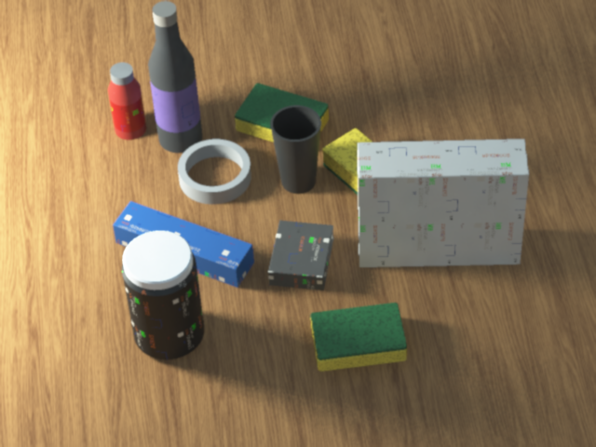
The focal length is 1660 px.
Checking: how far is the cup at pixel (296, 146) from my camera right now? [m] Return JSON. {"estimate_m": 2.10}
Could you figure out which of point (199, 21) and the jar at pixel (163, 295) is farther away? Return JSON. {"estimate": "point (199, 21)"}
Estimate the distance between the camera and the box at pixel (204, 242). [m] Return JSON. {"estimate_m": 2.08}
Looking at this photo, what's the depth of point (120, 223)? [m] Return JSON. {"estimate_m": 2.11}
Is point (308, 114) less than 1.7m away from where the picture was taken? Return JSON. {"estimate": false}
